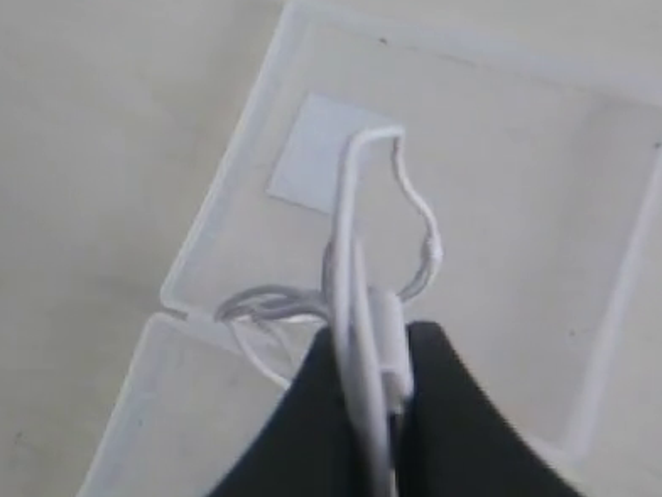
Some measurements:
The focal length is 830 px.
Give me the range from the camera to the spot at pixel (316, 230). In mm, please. 226 millimetres
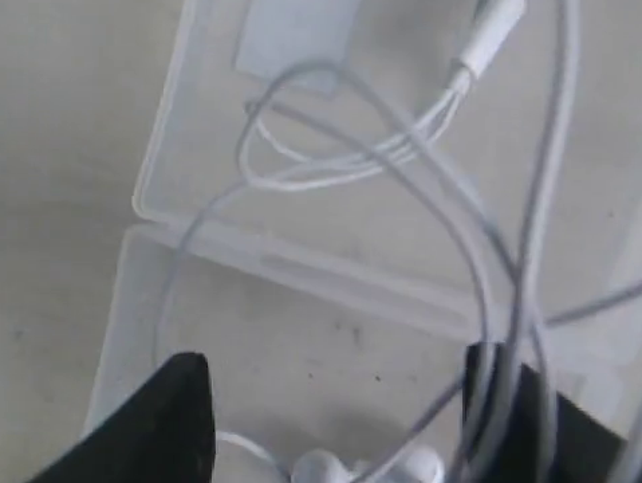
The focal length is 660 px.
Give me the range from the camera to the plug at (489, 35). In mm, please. 142 millimetres
